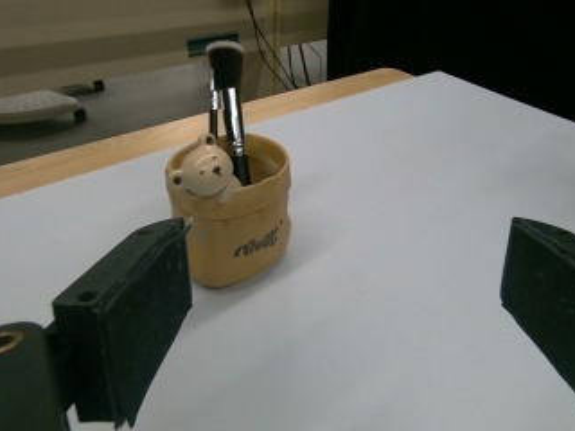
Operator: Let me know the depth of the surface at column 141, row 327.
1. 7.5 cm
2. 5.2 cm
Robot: 1. 7.5 cm
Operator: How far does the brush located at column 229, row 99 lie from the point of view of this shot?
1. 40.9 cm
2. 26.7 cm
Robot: 2. 26.7 cm
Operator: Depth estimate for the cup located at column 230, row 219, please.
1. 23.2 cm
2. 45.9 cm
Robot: 1. 23.2 cm
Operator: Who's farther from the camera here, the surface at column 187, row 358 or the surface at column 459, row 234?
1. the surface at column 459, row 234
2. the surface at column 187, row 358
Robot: 1. the surface at column 459, row 234
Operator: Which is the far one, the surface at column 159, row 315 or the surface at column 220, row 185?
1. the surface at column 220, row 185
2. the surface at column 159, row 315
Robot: 1. the surface at column 220, row 185
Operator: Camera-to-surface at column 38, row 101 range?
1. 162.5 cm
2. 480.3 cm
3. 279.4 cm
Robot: 1. 162.5 cm
